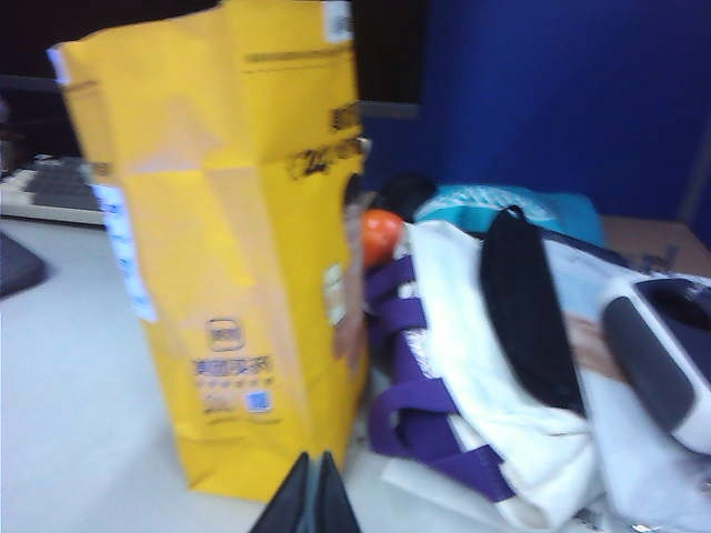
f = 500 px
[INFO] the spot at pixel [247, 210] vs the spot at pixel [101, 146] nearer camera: spot at pixel [247, 210]
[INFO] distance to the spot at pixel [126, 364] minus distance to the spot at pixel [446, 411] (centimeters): 10.3
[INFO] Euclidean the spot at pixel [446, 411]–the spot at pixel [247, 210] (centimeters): 18.7
